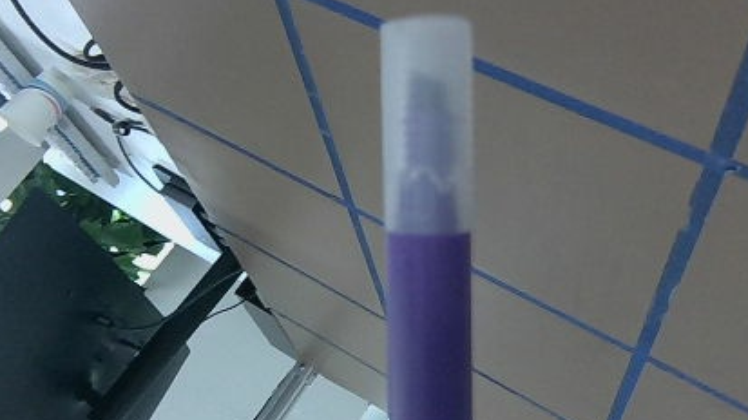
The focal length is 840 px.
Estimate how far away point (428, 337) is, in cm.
14.0
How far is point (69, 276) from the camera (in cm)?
106.5
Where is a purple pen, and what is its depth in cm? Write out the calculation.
Location: (424, 47)
Edges: (389, 354), (470, 353)
Apparent span = sqrt((470 - 389)^2 + (354 - 353)^2) = 81 px
Real span ≈ 1.4 cm
Distance from the camera = focal length * real span / apparent span = 840 * 1.4 / 81 = 14.5 cm
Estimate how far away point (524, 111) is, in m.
0.41
